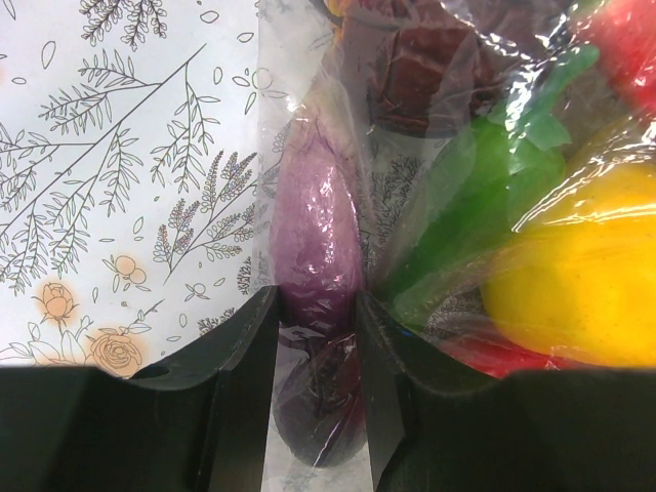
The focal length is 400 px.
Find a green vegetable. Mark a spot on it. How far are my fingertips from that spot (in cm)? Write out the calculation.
Where the fingertips would meet: at (316, 298), depth: about 14.9 cm
Green vegetable: at (504, 163), depth: about 10.3 cm
Forward = object depth - fingertip depth = 10.3 - 14.9 = -4.6 cm
Right of the fingertips: about 4.9 cm
Down from the fingertips: about -4.0 cm
Total distance = sqrt(forward^2 + right^2 + down^2) = sqrt((-4.6)^2 + 4.9^2 + (-4.0)^2) = 7.8 cm
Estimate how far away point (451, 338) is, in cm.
14.4
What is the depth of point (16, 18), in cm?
15.7
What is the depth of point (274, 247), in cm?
14.0
